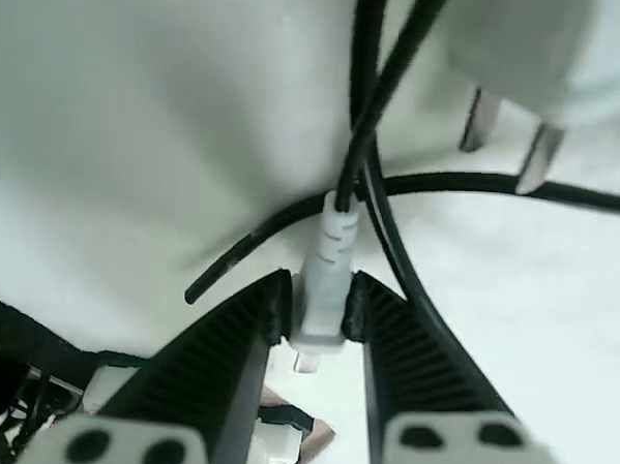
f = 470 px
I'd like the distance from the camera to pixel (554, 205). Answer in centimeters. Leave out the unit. 10.6
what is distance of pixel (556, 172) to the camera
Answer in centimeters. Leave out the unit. 9.9
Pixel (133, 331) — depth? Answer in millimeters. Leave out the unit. 184
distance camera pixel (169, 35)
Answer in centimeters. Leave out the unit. 9.2
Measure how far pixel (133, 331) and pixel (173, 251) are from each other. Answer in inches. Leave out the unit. 2.3
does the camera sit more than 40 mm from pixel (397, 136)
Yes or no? Yes
